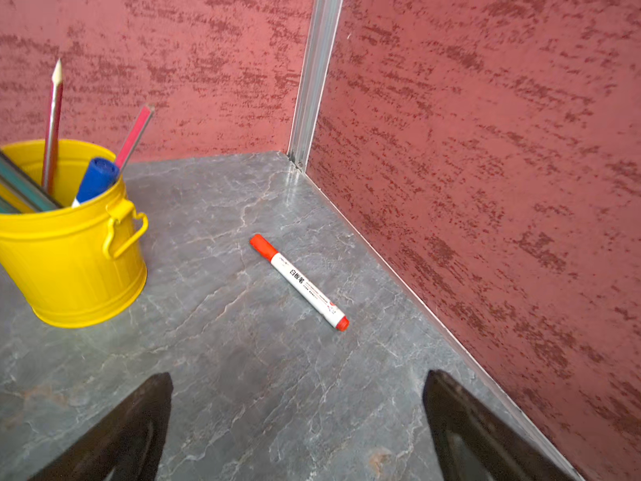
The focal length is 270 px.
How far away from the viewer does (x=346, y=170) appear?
0.487m

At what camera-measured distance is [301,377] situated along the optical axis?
0.239m

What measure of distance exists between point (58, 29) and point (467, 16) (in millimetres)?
457

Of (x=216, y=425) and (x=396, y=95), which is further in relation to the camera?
(x=396, y=95)

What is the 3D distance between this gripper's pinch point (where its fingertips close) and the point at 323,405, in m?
0.156

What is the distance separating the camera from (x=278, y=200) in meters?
0.411

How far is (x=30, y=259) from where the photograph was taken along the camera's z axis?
159mm

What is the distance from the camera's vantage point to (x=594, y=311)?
0.873ft

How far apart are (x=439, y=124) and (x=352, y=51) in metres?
0.191

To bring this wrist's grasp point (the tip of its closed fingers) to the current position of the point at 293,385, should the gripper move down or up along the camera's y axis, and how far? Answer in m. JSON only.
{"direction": "down", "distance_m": 0.067}

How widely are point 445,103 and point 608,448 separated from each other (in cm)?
35.2

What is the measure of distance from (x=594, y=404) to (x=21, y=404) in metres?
0.475

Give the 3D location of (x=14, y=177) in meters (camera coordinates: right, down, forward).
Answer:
(-0.179, -0.034, 0.139)

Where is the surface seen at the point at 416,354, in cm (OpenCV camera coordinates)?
(9.5, 10.8, 28.8)

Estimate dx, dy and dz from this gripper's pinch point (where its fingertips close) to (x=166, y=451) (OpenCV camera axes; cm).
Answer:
(-9.7, 8.6, 8.2)

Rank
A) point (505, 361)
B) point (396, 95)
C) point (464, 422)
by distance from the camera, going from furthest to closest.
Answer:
point (396, 95), point (505, 361), point (464, 422)

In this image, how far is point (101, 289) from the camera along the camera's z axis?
20.3cm

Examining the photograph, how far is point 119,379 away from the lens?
19.7 centimetres

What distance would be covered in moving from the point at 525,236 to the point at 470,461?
0.907 ft

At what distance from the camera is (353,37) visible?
1.368 feet

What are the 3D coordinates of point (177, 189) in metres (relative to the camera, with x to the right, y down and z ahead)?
(-0.207, -0.069, 0.369)

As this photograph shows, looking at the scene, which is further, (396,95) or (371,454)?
(396,95)

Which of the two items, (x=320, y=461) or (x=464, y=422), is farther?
(x=320, y=461)

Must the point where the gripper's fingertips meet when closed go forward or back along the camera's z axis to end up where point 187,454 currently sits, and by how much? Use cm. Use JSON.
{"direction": "forward", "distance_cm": 8.5}

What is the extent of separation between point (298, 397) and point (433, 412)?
0.161 metres

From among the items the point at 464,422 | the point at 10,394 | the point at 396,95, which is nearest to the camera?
the point at 464,422

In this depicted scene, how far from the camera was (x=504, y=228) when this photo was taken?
308 millimetres
